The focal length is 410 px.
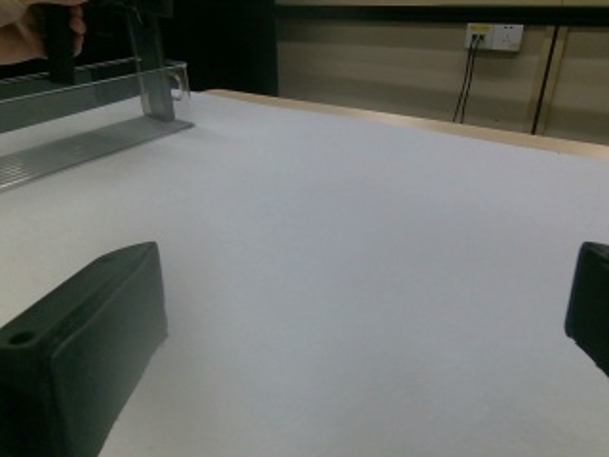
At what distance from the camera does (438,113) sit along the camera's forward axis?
1515 millimetres

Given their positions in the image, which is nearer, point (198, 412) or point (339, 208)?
point (198, 412)

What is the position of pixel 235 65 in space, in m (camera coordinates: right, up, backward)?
(-0.222, 0.524, -1.340)

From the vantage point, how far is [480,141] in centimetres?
42.1

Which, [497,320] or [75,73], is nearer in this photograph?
[497,320]

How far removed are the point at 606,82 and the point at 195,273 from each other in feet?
4.755

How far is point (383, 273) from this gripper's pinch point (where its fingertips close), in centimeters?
14.0

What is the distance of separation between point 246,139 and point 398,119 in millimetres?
223

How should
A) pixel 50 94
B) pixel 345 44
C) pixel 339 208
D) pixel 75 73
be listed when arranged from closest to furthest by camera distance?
1. pixel 339 208
2. pixel 50 94
3. pixel 75 73
4. pixel 345 44

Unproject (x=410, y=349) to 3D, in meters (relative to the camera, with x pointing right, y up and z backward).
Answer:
(0.051, -0.058, -0.196)

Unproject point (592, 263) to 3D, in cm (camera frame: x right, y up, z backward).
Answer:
(5.9, -0.7, -8.1)

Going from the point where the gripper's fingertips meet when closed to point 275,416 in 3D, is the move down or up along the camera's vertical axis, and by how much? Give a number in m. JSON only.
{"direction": "down", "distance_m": 0.069}

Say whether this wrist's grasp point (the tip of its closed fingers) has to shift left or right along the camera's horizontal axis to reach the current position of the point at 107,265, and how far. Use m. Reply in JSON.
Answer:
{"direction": "left", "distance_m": 0.052}

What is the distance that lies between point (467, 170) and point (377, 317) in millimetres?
207

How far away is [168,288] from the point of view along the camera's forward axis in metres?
0.248

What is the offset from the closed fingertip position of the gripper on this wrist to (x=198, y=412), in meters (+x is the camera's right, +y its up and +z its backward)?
(-0.059, -0.069, -0.064)

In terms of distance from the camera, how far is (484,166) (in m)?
0.368

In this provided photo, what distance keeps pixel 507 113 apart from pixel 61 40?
1.364 meters

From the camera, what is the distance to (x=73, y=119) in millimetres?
398

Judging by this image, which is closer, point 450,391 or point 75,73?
point 450,391

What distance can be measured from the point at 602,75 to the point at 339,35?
0.910 metres

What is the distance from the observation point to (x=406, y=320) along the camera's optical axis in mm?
212

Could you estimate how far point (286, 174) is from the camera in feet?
1.247

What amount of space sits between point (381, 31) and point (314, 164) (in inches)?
52.01

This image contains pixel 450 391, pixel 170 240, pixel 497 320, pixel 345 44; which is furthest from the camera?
pixel 345 44

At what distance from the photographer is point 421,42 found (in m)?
1.437

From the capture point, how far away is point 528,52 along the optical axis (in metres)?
1.275
